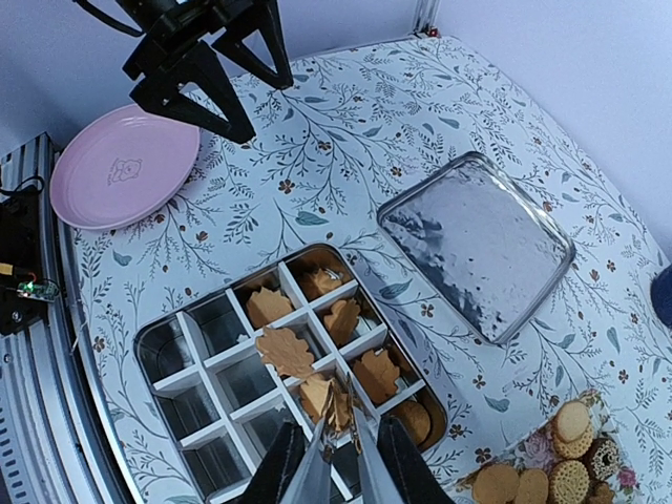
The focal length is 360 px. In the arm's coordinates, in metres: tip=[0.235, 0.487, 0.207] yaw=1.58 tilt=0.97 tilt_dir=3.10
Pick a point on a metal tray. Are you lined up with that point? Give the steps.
Metal tray: at (481, 242)
Going straight down, the gripper lands at: (325, 436)
Gap right in the picture ~ 0.166 m
Gap up in the picture ~ 0.183 m
Picture right, in the arm's axes = (cos(yaw), sin(yaw)) = (cos(1.58), sin(1.58)) = (-0.009, 1.000)
Picture up, in the arm's axes = (-sin(yaw), cos(yaw)) = (-1.000, -0.009)
Move = gap right * picture right + gap up * picture up = 0.166 * (-0.009, 1.000) + 0.183 * (-1.000, -0.009) = (-0.184, 0.164) m
New position = tip + move = (0.235, 0.487) + (-0.184, 0.164) = (0.051, 0.651) m
Distance to move = sqrt((-0.184)**2 + 0.164**2) = 0.246 m
Lined up (within 0.02 m)? 0.246 >= 0.02, so no
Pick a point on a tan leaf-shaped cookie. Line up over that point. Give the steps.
Tan leaf-shaped cookie: at (284, 351)
Going straight down, the gripper lands at: (325, 436)
Gap right in the picture ~ -0.030 m
Gap up in the picture ~ 0.059 m
Picture right, in the arm's axes = (cos(yaw), sin(yaw)) = (cos(1.58), sin(1.58)) = (-0.009, 1.000)
Picture up, in the arm's axes = (-sin(yaw), cos(yaw)) = (-1.000, -0.009)
Move = gap right * picture right + gap up * picture up = -0.030 * (-0.009, 1.000) + 0.059 * (-1.000, -0.009) = (-0.059, -0.031) m
New position = tip + move = (0.235, 0.487) + (-0.059, -0.031) = (0.176, 0.456) m
Distance to move = sqrt((-0.059)**2 + (-0.031)**2) = 0.067 m
Already lined up (within 0.02 m)? 0.067 >= 0.02, so no
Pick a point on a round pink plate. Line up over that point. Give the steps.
Round pink plate: at (127, 163)
Going straight down, the gripper lands at: (325, 436)
Gap right in the picture ~ -0.241 m
Gap up in the picture ~ 0.283 m
Picture right, in the arm's axes = (cos(yaw), sin(yaw)) = (cos(1.58), sin(1.58)) = (-0.009, 1.000)
Picture up, in the arm's axes = (-sin(yaw), cos(yaw)) = (-1.000, -0.009)
Move = gap right * picture right + gap up * picture up = -0.241 * (-0.009, 1.000) + 0.283 * (-1.000, -0.009) = (-0.281, -0.244) m
New position = tip + move = (0.235, 0.487) + (-0.281, -0.244) = (-0.046, 0.243) m
Distance to move = sqrt((-0.281)**2 + (-0.244)**2) = 0.372 m
Already lined up (within 0.02 m)? 0.372 >= 0.02, so no
